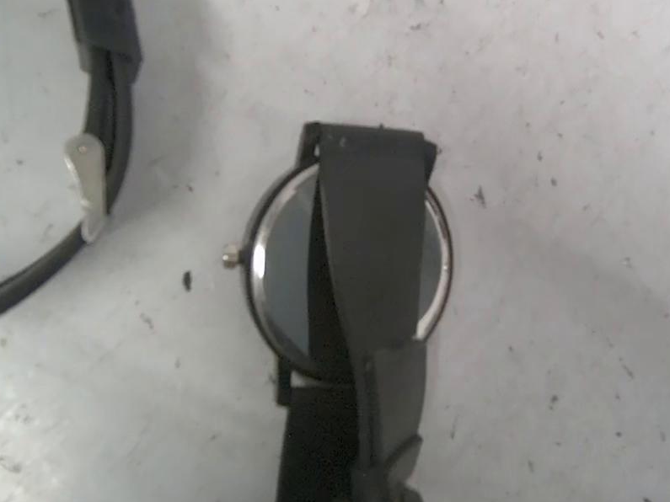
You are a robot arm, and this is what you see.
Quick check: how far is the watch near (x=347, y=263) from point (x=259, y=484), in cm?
Approximately 4.3 cm.
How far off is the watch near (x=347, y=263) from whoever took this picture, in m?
Around 0.093 m.
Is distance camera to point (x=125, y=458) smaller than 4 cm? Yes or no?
No.
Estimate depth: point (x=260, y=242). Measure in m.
I'd estimate 0.100 m.
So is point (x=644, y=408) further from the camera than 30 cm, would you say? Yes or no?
No.
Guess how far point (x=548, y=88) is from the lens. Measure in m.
It's about 0.118 m away.
